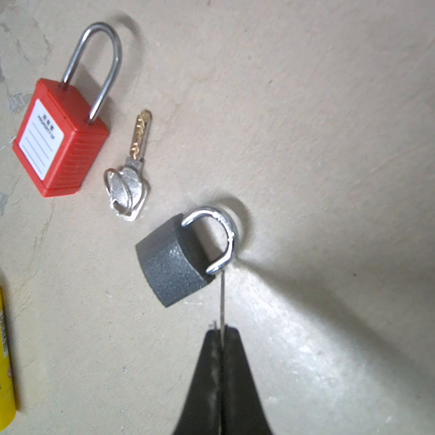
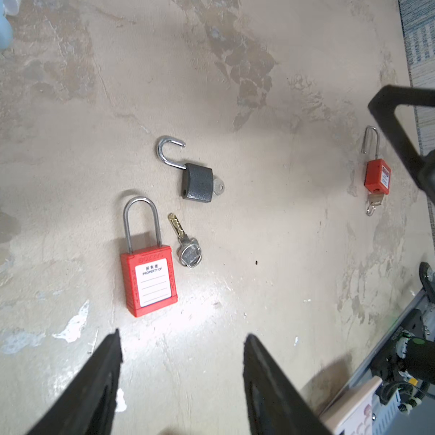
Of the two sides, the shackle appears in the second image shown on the left.
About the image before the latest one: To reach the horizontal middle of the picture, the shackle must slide right.
